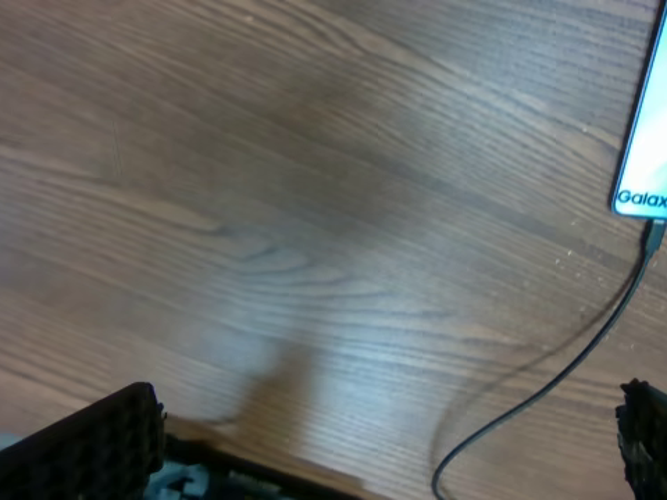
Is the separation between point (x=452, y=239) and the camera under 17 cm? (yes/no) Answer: no
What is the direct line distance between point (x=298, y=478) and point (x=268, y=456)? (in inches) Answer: 1.3 in
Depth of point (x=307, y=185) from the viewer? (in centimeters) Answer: 32.5 cm
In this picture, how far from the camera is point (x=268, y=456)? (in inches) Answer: 16.2 in
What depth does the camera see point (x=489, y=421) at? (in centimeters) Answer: 37.1 cm
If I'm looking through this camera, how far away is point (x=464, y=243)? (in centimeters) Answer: 32.4 cm
